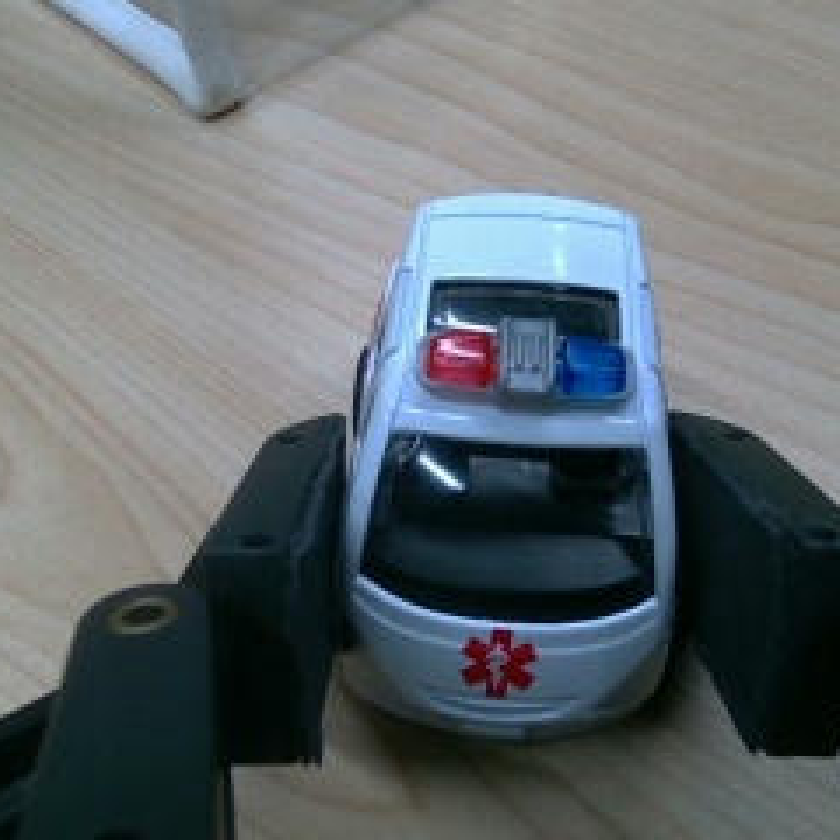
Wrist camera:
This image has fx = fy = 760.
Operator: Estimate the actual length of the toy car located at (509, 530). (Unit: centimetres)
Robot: About 6.2 cm.
